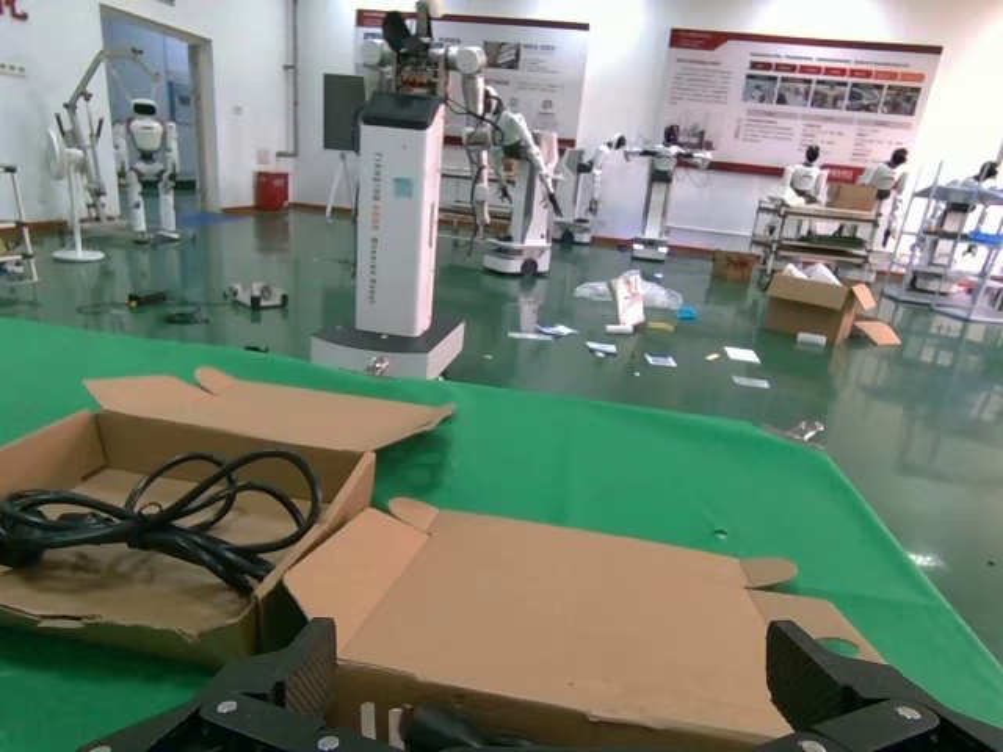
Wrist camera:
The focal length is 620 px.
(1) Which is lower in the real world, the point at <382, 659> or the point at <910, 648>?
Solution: The point at <910, 648>
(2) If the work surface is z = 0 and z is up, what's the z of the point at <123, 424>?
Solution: 4.1 cm
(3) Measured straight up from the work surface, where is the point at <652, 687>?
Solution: 4.5 cm
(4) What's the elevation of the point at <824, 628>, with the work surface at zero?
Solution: 3.5 cm
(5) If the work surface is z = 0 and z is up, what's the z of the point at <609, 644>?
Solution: 3.8 cm
